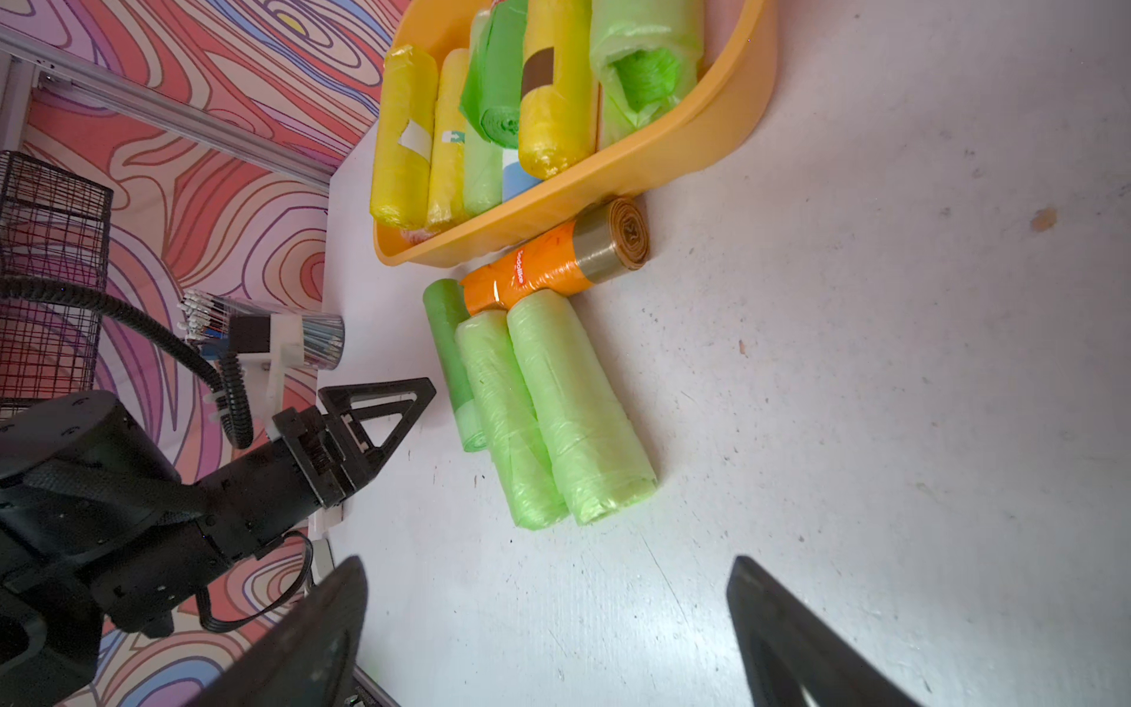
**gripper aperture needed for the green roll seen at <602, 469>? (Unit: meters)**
0.05

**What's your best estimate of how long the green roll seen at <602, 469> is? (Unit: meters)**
0.14

